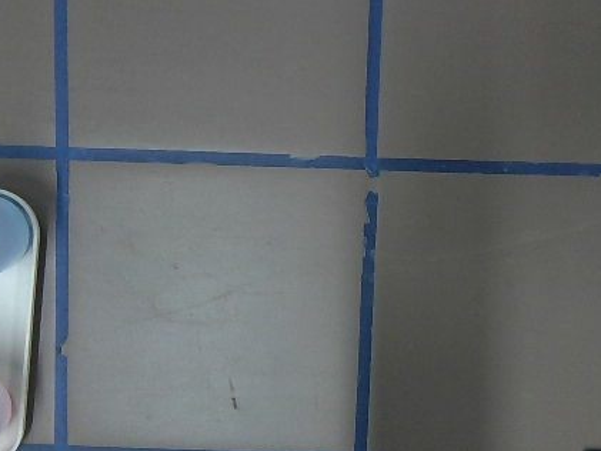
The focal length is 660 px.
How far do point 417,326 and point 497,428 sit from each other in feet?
0.350

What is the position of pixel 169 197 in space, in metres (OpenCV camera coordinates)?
(-0.102, -0.022, 0.519)

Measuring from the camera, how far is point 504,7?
49.8 centimetres

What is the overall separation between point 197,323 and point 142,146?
14.5 centimetres

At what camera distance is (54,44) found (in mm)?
512

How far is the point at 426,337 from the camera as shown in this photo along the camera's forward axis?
1.713ft

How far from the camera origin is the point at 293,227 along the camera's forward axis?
518mm

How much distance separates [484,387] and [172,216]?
28.3 cm

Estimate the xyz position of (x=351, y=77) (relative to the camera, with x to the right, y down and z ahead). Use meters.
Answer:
(0.039, -0.113, 0.506)

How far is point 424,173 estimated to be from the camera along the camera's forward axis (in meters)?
0.511

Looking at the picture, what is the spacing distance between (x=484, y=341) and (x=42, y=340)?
0.351 m

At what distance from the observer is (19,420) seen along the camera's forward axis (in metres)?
0.531

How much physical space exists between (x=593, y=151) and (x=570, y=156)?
0.059 feet

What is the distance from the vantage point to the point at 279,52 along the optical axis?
507 millimetres

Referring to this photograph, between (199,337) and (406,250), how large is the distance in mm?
178

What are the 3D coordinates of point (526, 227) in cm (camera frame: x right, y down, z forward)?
(17.6, 0.2, 51.2)

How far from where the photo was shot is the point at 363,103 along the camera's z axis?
50.8 centimetres

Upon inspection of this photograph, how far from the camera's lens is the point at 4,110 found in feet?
1.697
